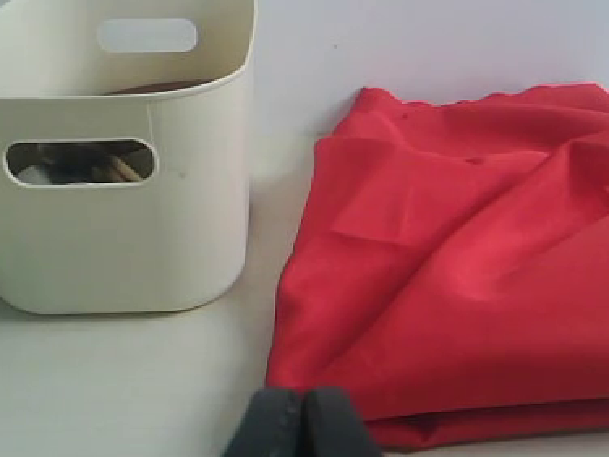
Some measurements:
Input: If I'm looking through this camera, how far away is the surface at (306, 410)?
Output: 4.2 in
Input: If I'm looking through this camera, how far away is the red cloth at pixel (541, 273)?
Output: 15.9 in
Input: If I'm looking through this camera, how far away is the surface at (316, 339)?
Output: 16.6 in
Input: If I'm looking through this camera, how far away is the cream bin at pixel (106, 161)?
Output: 19.4 in
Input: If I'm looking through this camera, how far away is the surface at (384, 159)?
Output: 20.3 in
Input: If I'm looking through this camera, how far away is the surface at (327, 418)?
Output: 4.1 in
